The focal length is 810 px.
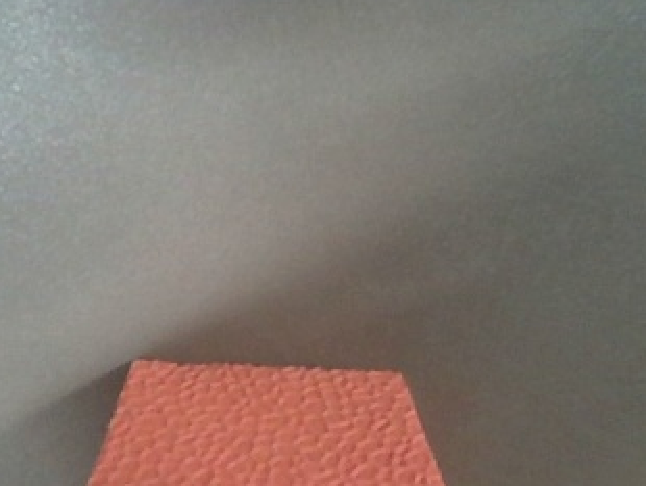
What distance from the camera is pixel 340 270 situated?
0.172 m

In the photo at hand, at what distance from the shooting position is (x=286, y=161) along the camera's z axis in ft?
0.542

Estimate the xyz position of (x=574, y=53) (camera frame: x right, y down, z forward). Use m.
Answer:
(0.049, -0.037, 0.164)

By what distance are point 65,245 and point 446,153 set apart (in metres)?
0.080

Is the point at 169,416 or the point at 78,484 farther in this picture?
the point at 78,484

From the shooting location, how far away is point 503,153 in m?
0.168

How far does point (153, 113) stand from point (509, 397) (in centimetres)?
10.0

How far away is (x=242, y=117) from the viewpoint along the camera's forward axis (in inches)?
6.39

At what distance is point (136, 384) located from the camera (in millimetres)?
162

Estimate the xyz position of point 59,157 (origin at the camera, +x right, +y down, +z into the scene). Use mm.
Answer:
(-52, -17, 162)

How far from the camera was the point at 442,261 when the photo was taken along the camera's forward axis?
6.83 inches

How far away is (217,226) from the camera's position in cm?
16.8

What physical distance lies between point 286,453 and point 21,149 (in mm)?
79

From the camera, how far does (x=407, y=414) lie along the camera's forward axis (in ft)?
0.526

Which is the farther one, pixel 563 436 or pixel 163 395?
pixel 563 436

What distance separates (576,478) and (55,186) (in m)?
0.136

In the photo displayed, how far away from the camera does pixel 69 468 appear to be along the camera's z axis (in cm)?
18.0

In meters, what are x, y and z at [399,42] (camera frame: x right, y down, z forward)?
(0.014, -0.038, 0.161)

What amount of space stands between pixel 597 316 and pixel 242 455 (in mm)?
88

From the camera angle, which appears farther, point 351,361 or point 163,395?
point 351,361

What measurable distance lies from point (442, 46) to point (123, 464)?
0.322 ft
